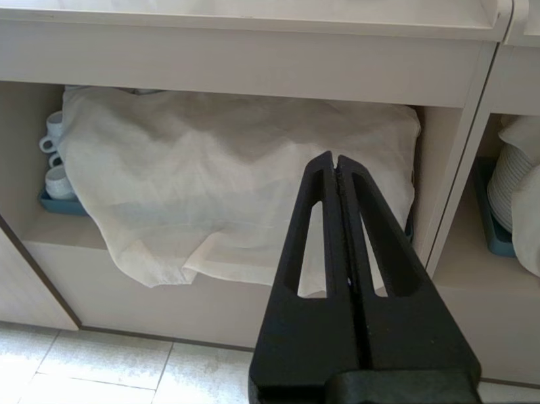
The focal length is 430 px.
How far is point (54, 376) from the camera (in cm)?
108.2
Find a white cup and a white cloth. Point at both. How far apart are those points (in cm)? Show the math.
White cup: pixel (59, 189), depth ≈ 90.3 cm
White cloth: pixel (184, 161), depth ≈ 80.3 cm
Difference in the image plane ≈ 29.8 cm
Depth difference = 90.3 - 80.3 = 10.0 cm
Straight-line distance = sqrt(difference in the image plane^2 + depth difference^2) = sqrt(29.8^2 + 10.0^2) = 31.4 cm
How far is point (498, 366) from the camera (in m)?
0.978
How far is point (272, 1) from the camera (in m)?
0.511
